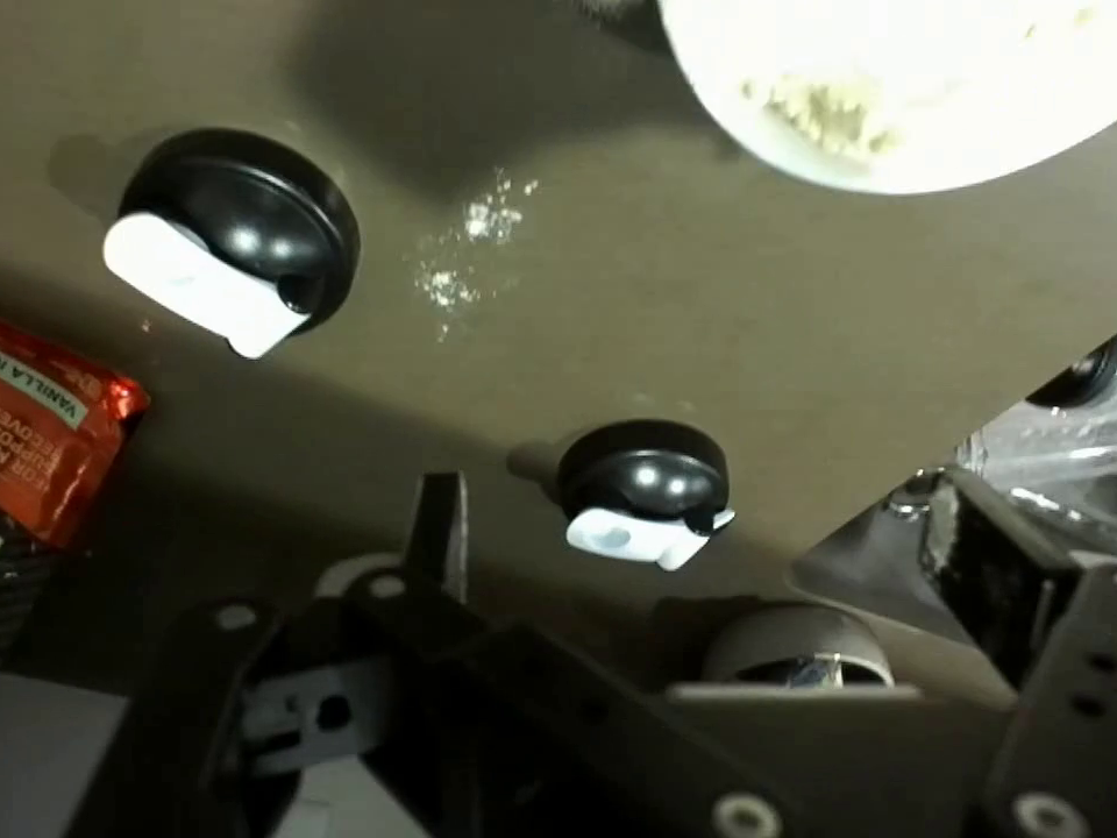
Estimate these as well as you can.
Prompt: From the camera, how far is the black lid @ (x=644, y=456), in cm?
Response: 44.0

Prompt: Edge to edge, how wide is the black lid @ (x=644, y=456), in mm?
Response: 100

